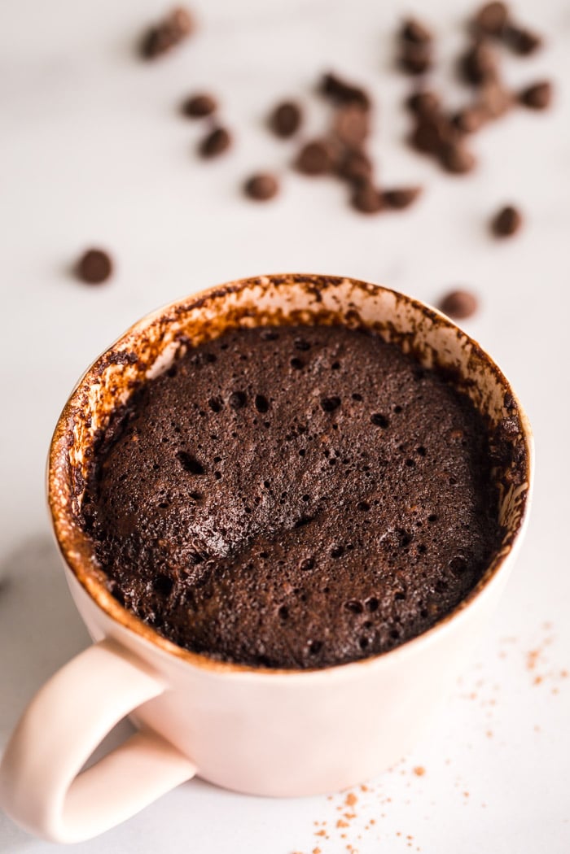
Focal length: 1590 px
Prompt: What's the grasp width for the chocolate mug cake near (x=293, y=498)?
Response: Best guess: 79 mm.

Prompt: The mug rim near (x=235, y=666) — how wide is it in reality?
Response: I'd put it at 88 mm.

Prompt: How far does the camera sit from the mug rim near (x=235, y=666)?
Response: Maybe 275 mm.

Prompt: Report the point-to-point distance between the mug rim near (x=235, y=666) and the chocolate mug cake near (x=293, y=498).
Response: approx 43 mm

